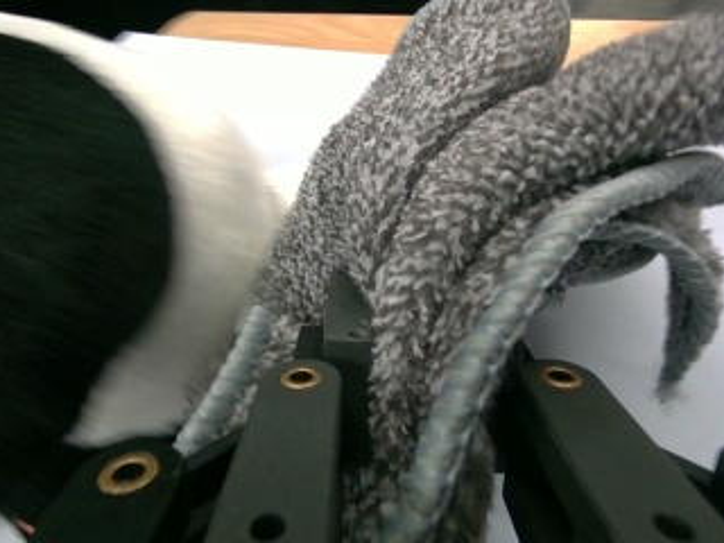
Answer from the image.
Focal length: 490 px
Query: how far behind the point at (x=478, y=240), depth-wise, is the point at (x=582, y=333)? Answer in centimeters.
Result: Around 8.6 centimeters.
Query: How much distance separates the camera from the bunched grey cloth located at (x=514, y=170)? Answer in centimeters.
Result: Around 7.3 centimeters.
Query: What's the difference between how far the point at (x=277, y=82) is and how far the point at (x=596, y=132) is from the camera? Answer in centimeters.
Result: Around 24.5 centimeters.
